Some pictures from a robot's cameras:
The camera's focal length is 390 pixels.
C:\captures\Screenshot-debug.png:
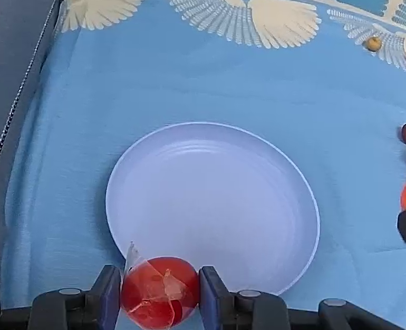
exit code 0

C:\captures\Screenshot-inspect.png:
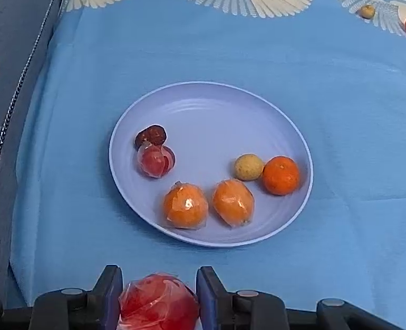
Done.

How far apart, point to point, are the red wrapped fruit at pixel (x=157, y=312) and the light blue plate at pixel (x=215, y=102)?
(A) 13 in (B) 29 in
(A) 13 in

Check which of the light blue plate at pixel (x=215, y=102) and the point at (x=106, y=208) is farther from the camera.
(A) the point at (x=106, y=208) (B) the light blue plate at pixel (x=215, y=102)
(B) the light blue plate at pixel (x=215, y=102)

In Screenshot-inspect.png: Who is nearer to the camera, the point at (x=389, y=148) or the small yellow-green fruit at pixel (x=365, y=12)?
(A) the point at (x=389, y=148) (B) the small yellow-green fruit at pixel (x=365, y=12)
(A) the point at (x=389, y=148)

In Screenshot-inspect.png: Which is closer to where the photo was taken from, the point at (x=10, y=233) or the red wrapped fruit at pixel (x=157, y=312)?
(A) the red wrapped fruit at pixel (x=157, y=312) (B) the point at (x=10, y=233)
(A) the red wrapped fruit at pixel (x=157, y=312)

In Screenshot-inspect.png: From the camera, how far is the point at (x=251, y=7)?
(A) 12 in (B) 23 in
(B) 23 in

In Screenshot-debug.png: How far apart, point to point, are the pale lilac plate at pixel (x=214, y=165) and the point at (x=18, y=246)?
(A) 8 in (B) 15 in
(A) 8 in

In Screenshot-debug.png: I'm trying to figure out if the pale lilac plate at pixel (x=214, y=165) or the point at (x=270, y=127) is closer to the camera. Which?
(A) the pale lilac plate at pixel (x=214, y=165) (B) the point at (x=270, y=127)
(A) the pale lilac plate at pixel (x=214, y=165)

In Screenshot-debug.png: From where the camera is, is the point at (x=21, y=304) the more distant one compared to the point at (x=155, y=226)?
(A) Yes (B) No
(B) No

